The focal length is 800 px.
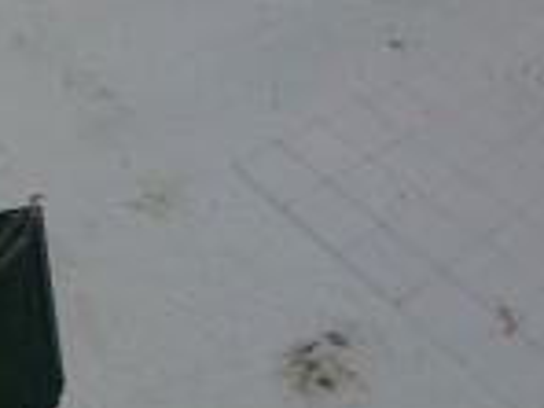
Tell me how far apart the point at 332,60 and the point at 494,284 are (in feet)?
0.39

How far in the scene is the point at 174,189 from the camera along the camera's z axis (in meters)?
0.25

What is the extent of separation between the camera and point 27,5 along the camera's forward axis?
31.6 cm

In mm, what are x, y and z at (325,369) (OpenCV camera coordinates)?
(14, 42, 204)

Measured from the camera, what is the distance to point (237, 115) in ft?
0.91

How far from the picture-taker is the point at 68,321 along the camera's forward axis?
0.21 m

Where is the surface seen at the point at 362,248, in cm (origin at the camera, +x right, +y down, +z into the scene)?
(2.7, 1.3, 23.5)

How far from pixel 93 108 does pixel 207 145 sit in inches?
1.63

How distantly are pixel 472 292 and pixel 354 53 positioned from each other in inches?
4.84

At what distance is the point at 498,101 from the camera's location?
0.30 meters

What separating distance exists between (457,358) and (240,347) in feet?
0.19

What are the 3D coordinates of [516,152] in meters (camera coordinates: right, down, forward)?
(0.086, -0.018, 0.274)

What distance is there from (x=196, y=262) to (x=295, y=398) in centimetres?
5.1

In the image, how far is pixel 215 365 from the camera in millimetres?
202

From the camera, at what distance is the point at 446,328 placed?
0.705ft

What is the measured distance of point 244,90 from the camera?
287 mm

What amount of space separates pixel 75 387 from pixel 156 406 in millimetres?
20

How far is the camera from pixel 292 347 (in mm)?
207
